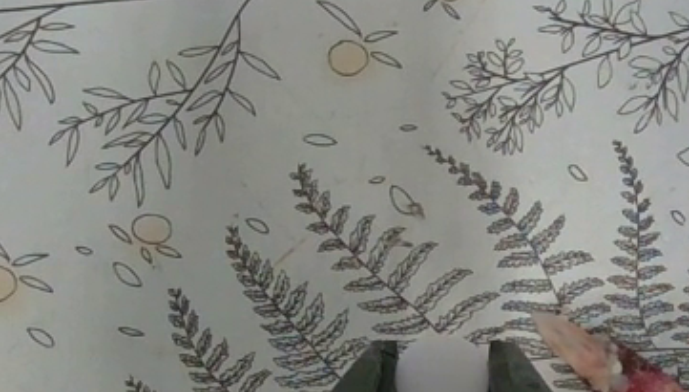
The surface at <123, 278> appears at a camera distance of 18.1cm.
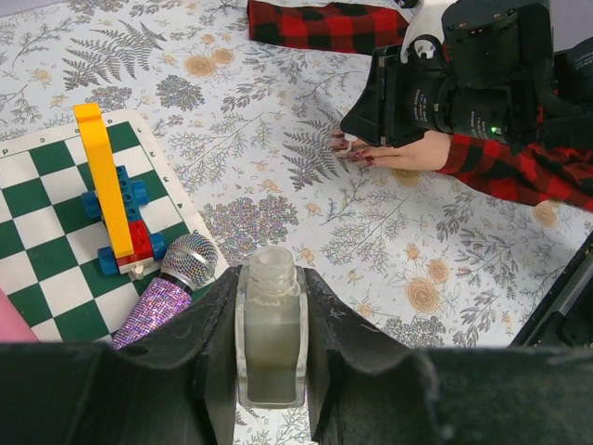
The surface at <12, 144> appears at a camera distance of 41.0cm.
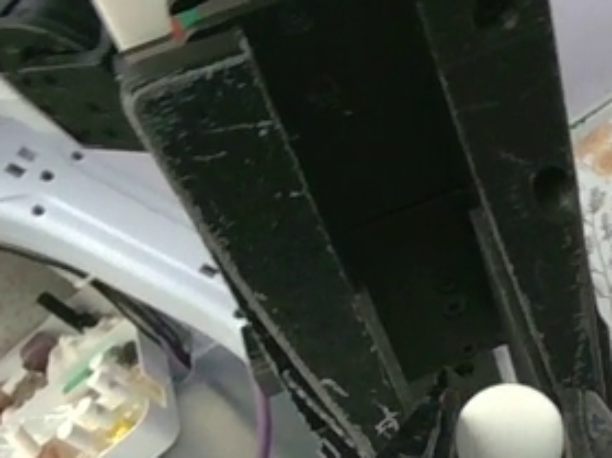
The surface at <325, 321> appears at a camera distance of 16.6cm.
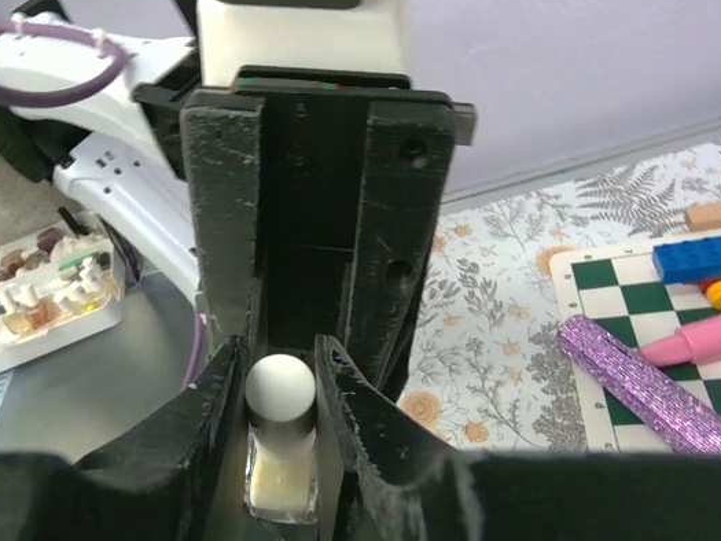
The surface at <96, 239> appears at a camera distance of 87.5cm.
